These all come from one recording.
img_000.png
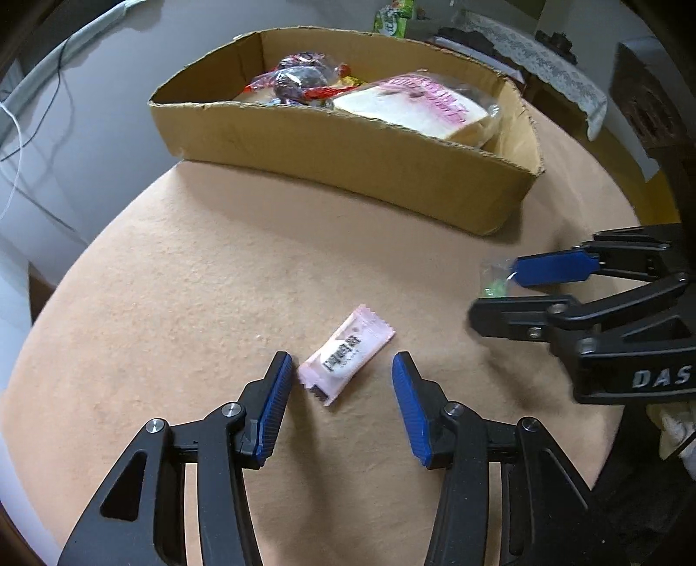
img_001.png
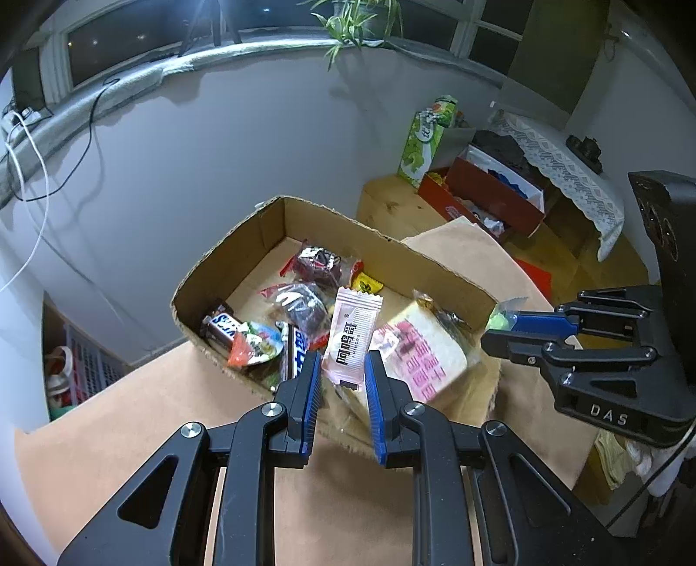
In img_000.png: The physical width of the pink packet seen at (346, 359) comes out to 2.0cm.
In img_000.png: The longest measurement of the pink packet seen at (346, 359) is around 4.9cm.
